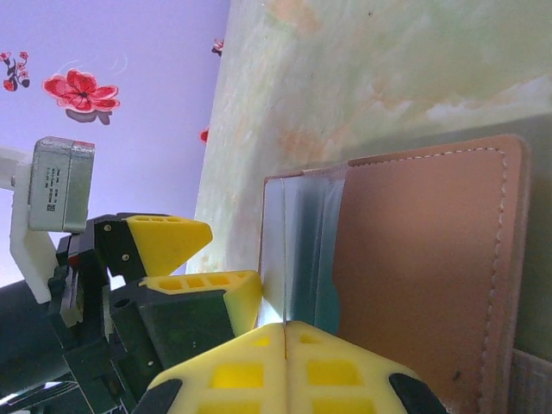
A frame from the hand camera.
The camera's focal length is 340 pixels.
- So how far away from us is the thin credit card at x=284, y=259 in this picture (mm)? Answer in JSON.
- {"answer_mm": 148}
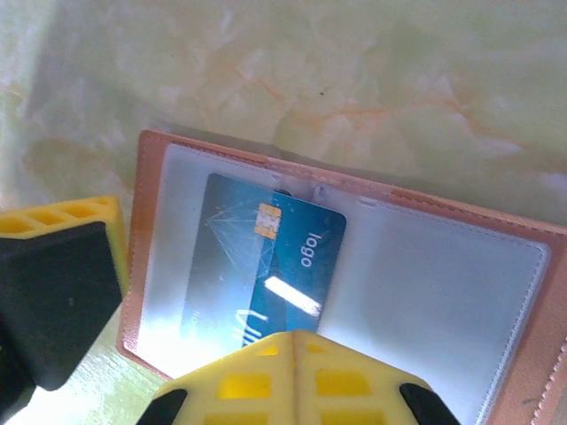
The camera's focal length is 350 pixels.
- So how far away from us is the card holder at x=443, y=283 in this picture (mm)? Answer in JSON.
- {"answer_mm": 105}
